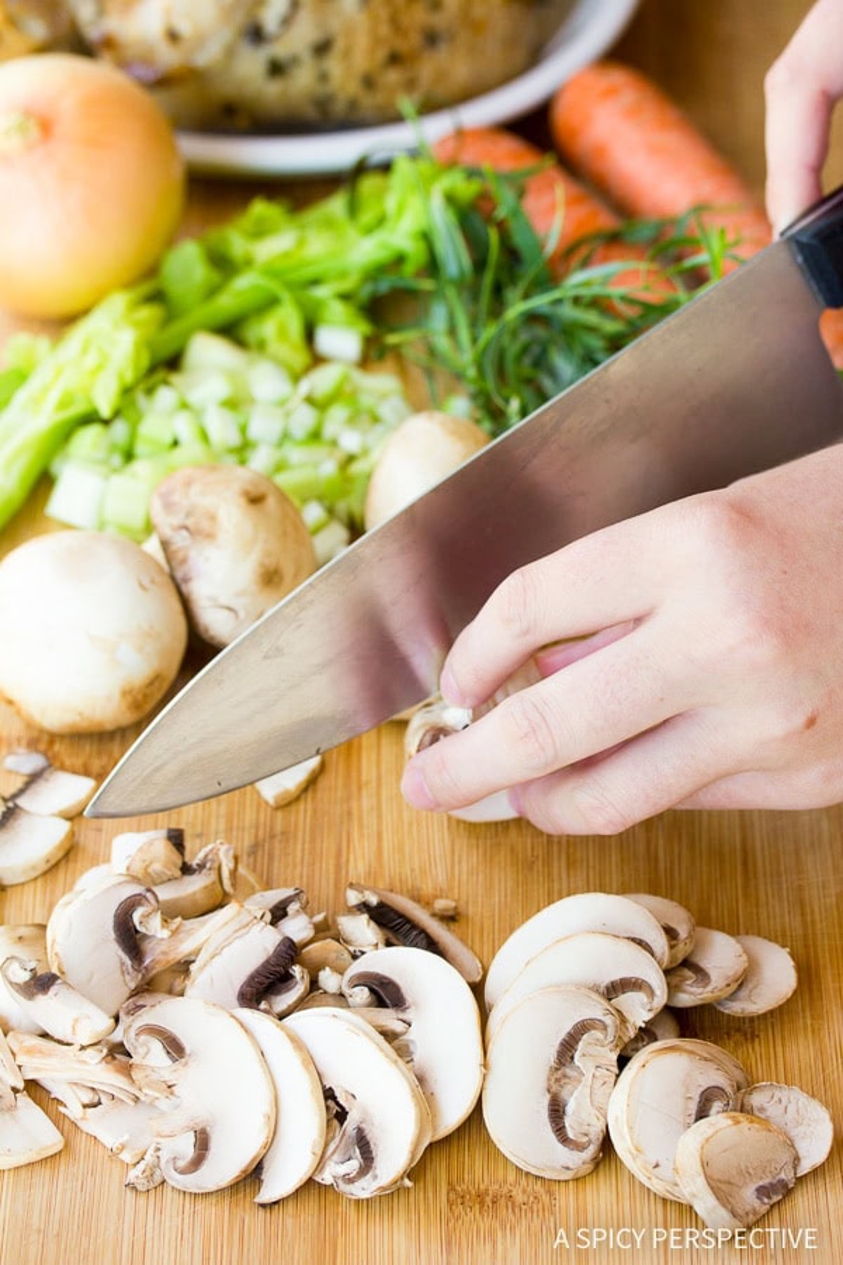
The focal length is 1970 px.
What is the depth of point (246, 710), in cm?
52.2
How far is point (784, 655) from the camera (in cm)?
46.8
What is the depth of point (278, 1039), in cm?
49.1
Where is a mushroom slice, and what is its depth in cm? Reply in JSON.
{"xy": [363, 1104], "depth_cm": 48.5}
